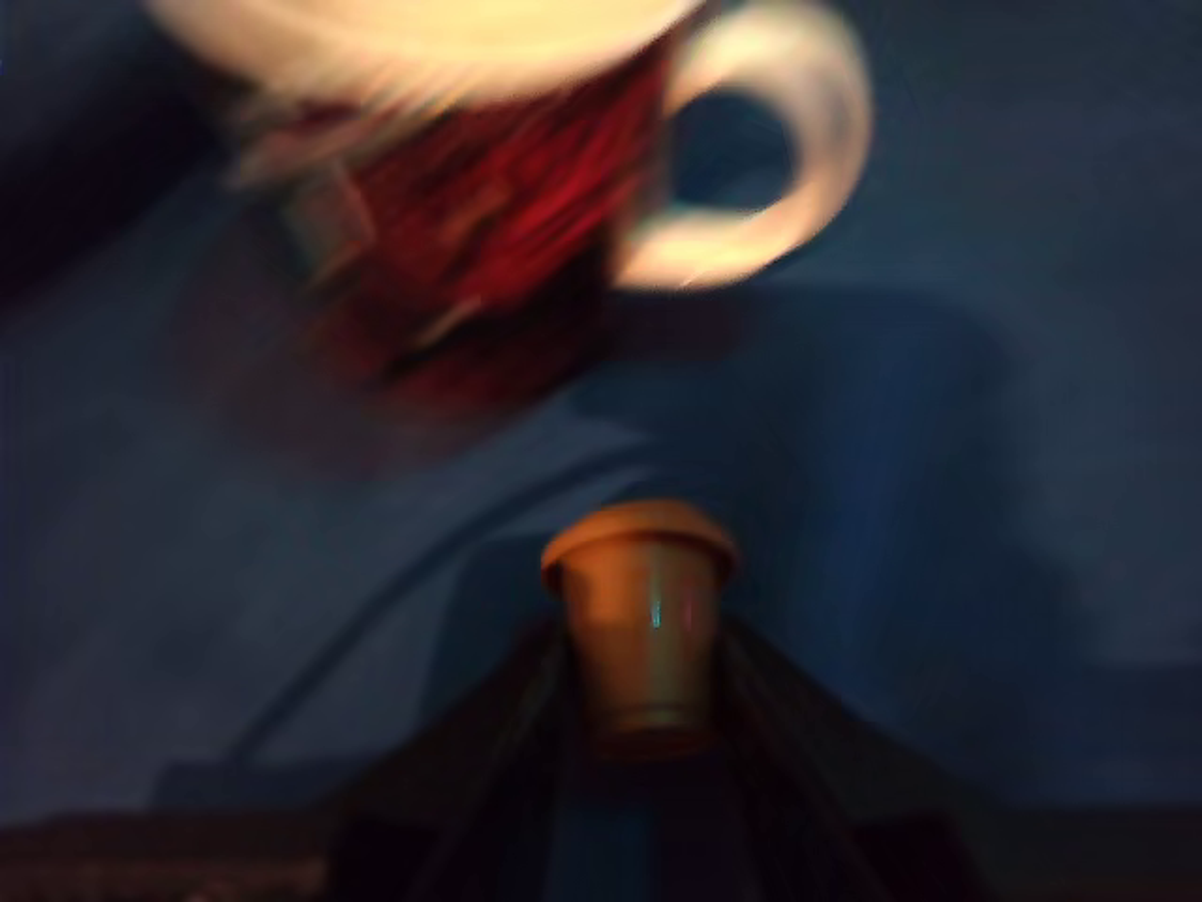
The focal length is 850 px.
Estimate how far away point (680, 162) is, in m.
0.208
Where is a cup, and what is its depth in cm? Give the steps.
Location: (641, 572)
Opposite edges: (621, 505), (697, 749)
Apparent size = √((697 - 621)² + (749 - 505)²) = 256 px
Real size ≈ 3.5 cm
Depth = focal length × real size / apparent size = 850 × 3.5 / 256 = 11.6 cm
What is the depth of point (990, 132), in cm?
21.6
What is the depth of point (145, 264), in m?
0.176
